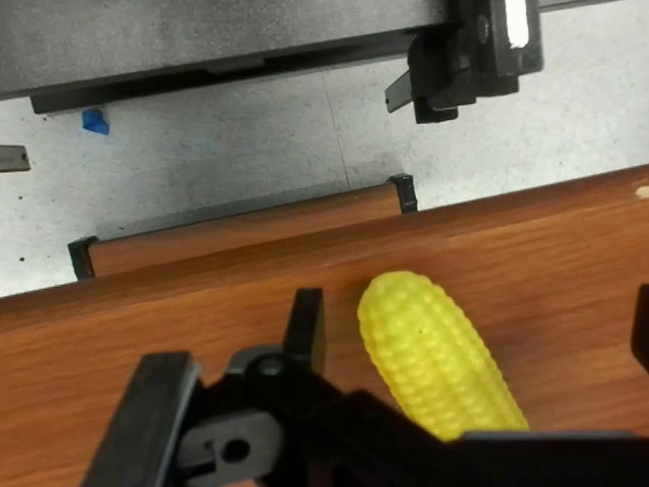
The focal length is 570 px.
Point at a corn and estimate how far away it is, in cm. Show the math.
Pixel: (434, 350)
Edges: (390, 391), (480, 336)
Apparent span = √((480 - 390)² + (391 - 336)²) = 105 px
True span ≈ 3.5 cm
Distance from the camera = focal length × true span / apparent span = 570 × 3.5 / 105 = 19.0 cm
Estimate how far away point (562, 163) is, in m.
1.11
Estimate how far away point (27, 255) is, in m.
1.02
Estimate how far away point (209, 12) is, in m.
0.23
